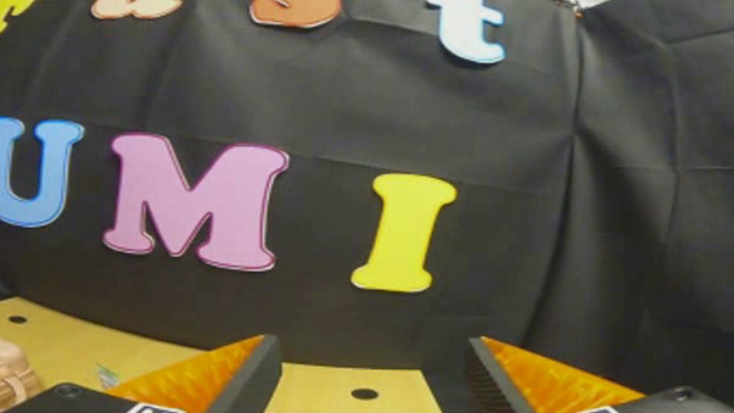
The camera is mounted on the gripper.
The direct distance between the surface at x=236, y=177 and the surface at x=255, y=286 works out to 26.2 centimetres.
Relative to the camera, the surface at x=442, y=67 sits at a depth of 79.1 centimetres.
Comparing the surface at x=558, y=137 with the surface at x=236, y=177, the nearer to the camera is the surface at x=236, y=177.
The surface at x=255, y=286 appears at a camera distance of 77.4 centimetres.
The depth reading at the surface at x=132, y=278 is 72.7 centimetres.
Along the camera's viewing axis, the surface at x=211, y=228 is 73.5 centimetres out.
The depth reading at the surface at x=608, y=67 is 79.1 centimetres.
